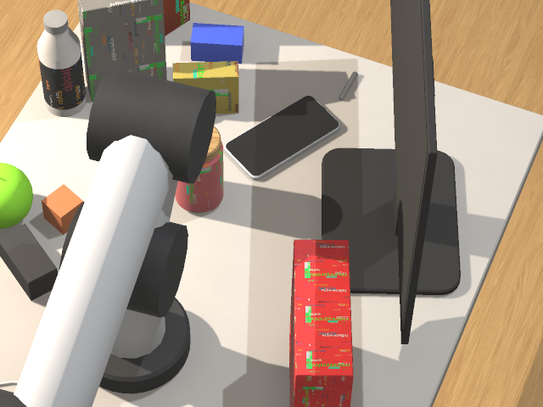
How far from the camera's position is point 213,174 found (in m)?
2.107

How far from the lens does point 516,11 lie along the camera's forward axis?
11.450ft

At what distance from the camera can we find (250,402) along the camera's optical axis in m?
2.009

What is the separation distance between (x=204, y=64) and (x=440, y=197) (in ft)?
1.141

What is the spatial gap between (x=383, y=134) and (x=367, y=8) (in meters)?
1.276

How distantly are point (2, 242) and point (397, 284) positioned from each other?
0.482 metres

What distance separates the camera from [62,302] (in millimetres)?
1776

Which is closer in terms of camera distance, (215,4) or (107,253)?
(107,253)

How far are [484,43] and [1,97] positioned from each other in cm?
95.9

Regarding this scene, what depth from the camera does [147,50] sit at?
2220 mm

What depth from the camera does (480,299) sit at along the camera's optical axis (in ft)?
10.088

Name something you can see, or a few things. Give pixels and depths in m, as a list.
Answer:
- cube [61, 208]: 2.125 m
- block [28, 261]: 2.074 m

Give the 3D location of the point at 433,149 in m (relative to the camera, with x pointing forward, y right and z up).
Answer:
(1.613, 0.152, 0.050)

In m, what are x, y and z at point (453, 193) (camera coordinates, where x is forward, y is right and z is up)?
(2.181, 0.230, 0.012)

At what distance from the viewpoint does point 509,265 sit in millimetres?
3119

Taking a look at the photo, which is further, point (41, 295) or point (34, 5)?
point (34, 5)

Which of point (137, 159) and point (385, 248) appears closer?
point (137, 159)

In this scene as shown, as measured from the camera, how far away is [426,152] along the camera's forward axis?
163.2 centimetres
